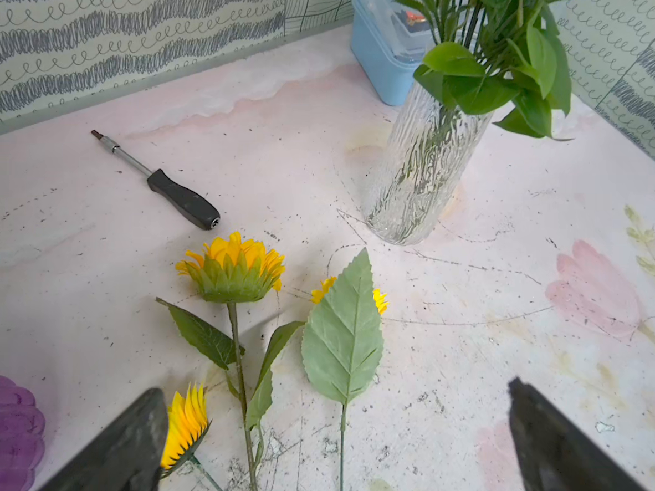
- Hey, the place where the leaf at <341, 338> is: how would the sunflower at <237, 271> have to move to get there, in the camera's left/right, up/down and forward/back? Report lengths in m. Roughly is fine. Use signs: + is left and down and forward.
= -0.09, 0.05, 0.00
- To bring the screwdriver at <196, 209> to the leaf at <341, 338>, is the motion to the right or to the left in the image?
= right
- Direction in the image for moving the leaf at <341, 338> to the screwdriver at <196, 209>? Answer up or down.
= up
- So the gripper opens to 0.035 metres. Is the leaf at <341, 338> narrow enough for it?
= No
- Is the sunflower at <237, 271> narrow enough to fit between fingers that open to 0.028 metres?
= No
